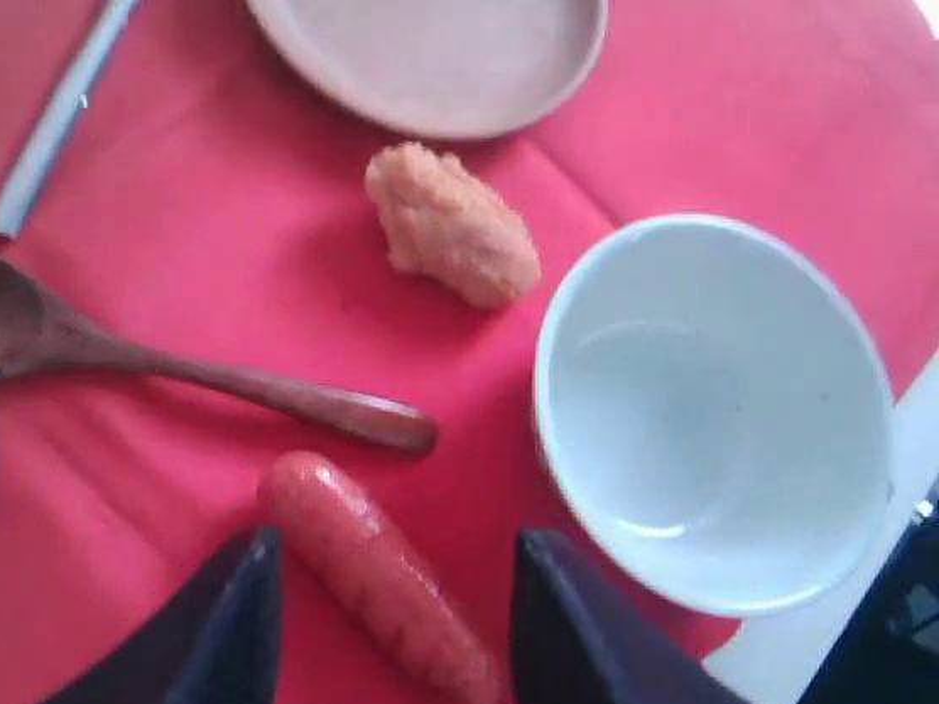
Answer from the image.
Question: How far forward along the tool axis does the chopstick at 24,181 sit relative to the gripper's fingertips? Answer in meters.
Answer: 0.17 m.

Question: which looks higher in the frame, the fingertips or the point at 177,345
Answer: The point at 177,345.

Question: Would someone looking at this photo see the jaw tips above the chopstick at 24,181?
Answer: No.

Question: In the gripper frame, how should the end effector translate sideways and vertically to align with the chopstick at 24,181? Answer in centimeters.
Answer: Left 12 cm and up 3 cm.

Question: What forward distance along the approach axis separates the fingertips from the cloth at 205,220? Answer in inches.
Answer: 7 in.

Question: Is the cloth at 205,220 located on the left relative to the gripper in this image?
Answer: Yes.

